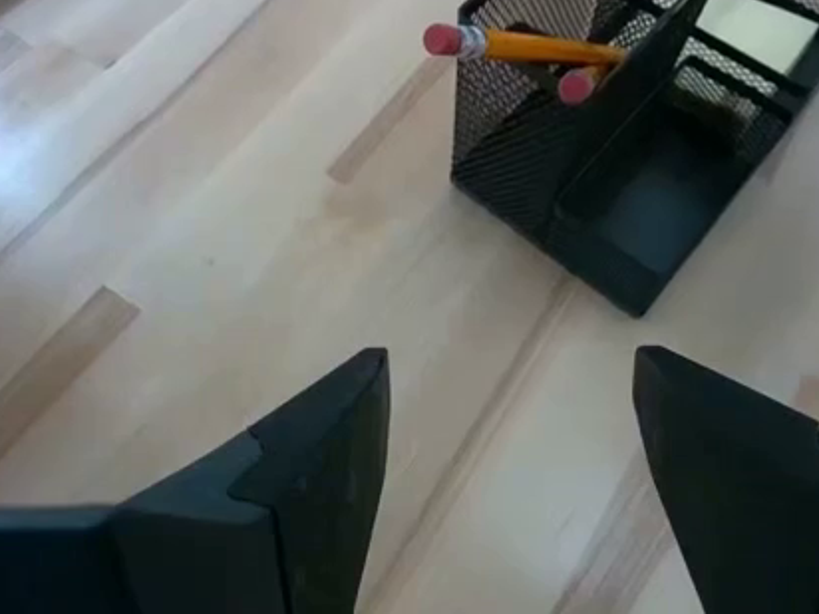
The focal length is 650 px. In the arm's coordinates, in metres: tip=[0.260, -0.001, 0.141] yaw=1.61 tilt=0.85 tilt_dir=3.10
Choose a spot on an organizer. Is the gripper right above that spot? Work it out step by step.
Organizer: at (611, 175)
Going straight down, the gripper lands at: (451, 503)
Gap right in the picture ≈ 0.072 m
Gap up in the picture ≈ 0.140 m
Picture right, in the arm's axes = (cos(yaw), sin(yaw)) = (cos(1.61), sin(1.61)) = (-0.039, 0.999)
Picture up, in the arm's axes = (-sin(yaw), cos(yaw)) = (-0.999, -0.039)
Move = gap right · picture right + gap up · picture up = 0.072 · (-0.039, 0.999) + 0.140 · (-0.999, -0.039) = (-0.143, 0.066) m
Goal = tip + move = (0.260, -0.001) + (-0.143, 0.066) = (0.117, 0.065) m
Length of the move = √((-0.143)² + 0.066²) = 0.157 m
Lined up (within 0.02 m)? 0.157 ≥ 0.02, so no
